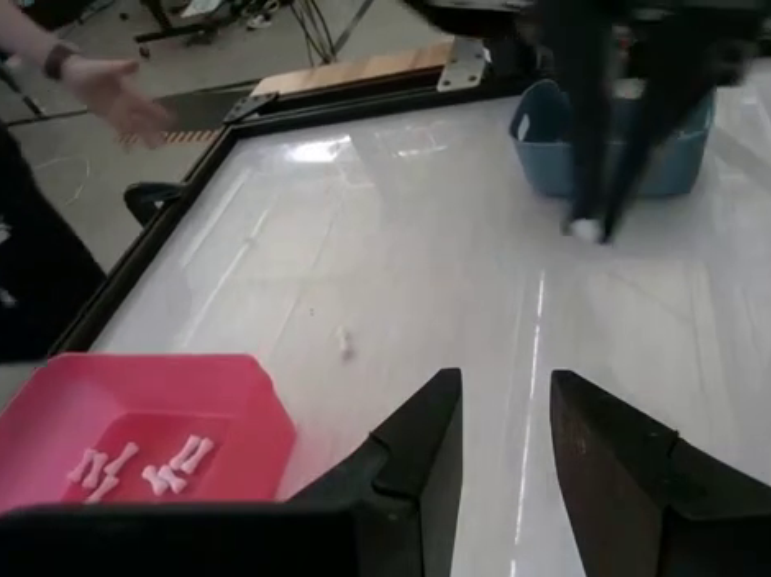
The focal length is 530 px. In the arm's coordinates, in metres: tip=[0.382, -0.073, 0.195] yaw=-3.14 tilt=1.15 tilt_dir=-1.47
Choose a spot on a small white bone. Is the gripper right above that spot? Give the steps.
Small white bone: pixel (132, 448)
Where the gripper would land: below the image
Gap right in the image ≈ -0.290 m
Gap up in the image ≈ 0.125 m
Image right, in the arm's axes = (cos(yaw), sin(yaw)) = (cos(-3.14), sin(-3.14)) = (-1.000, -0.002)
Image up, in the arm's axes = (-sin(yaw), cos(yaw)) = (0.002, -1.000)
Move = gap right · image right + gap up · image up = -0.290 · (-1.000, -0.002) + 0.125 · (0.002, -1.000) = (0.290, -0.124) m
Goal = tip + move = (0.382, -0.073) + (0.290, -0.124) = (0.672, -0.197) m
Length of the move = √(0.290² + (-0.124)²) = 0.315 m
Lined up (within 0.02 m)? 0.315 ≥ 0.02, so no
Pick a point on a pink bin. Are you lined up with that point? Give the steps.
Pink bin: pixel (99, 402)
Where the gripper would land: below the image
Gap right in the image ≈ -0.323 m
Gap up in the image ≈ 0.160 m
Image right, in the arm's axes = (cos(yaw), sin(yaw)) = (cos(-3.14), sin(-3.14)) = (-1.000, -0.002)
Image up, in the arm's axes = (-sin(yaw), cos(yaw)) = (0.002, -1.000)
Move = gap right · image right + gap up · image up = -0.323 · (-1.000, -0.002) + 0.160 · (0.002, -1.000) = (0.323, -0.159) m
Goal = tip + move = (0.382, -0.073) + (0.323, -0.159) = (0.705, -0.232) m
Length of the move = √(0.323² + (-0.159)²) = 0.360 m
Lined up (within 0.02 m)? 0.360 ≥ 0.02, so no
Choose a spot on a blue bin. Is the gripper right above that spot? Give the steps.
Blue bin: pixel (540, 125)
Where the gripper would land: below the image
Gap right in the image ≈ 0.033 m
Gap up in the image ≈ 0.383 m
Image right, in the arm's axes = (cos(yaw), sin(yaw)) = (cos(-3.14), sin(-3.14)) = (-1.000, -0.002)
Image up, in the arm's axes = (-sin(yaw), cos(yaw)) = (0.002, -1.000)
Move = gap right · image right + gap up · image up = 0.033 · (-1.000, -0.002) + 0.383 · (0.002, -1.000) = (-0.032, -0.383) m
Goal = tip + move = (0.382, -0.073) + (-0.032, -0.383) = (0.350, -0.456) m
Length of the move = √((-0.032)² + (-0.383)²) = 0.384 m
Lined up (within 0.02 m)? 0.384 ≥ 0.02, so no
